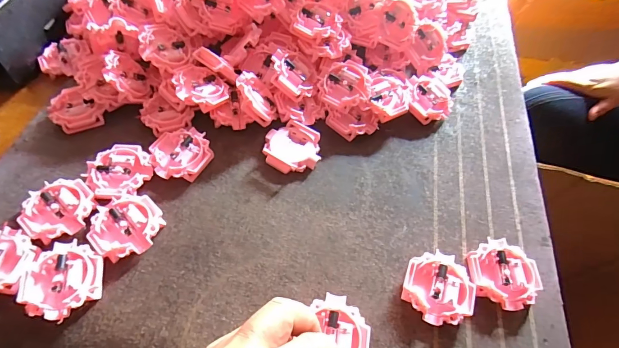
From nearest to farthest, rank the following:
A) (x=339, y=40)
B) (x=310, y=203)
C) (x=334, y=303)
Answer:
(x=334, y=303)
(x=310, y=203)
(x=339, y=40)

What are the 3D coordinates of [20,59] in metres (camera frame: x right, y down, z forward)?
(-0.300, -0.119, 0.364)

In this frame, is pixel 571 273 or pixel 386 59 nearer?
pixel 386 59

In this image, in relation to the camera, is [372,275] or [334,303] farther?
[372,275]

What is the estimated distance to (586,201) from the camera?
0.773 m

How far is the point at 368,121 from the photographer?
1.181 feet

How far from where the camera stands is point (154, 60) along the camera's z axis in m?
0.340

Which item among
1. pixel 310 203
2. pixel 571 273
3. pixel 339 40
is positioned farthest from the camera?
pixel 571 273

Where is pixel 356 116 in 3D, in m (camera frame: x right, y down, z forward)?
(0.048, -0.059, 0.359)

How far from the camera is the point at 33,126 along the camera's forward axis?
344 mm

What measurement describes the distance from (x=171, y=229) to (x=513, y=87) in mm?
404

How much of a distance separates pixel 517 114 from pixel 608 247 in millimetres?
552

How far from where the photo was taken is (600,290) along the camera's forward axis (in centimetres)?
72.6

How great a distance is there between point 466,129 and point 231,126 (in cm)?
24.6

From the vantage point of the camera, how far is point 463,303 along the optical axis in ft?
0.867

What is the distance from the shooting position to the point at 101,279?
26.2 cm

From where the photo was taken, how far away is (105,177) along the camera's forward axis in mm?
304

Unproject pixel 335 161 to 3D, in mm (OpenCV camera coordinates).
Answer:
(26, -12, 341)

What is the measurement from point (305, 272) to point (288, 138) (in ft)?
0.420

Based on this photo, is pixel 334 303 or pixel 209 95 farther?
pixel 209 95

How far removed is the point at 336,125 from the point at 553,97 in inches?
19.31

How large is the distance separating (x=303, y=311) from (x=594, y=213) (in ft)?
2.687

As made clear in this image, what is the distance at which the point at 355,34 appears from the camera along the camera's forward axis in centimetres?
38.6
